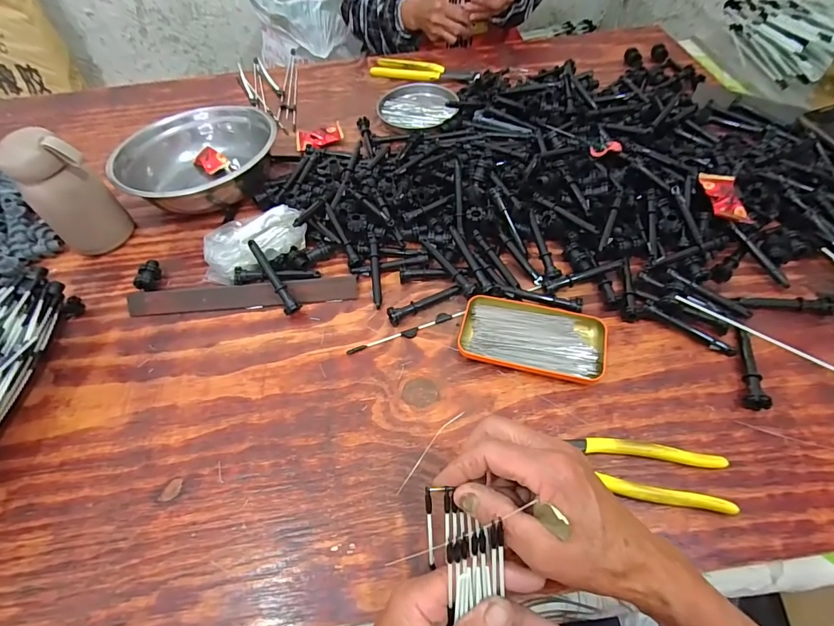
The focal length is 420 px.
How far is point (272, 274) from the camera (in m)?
0.466
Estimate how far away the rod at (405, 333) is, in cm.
45.3
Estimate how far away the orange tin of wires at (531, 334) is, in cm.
43.5
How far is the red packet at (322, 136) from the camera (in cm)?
66.6
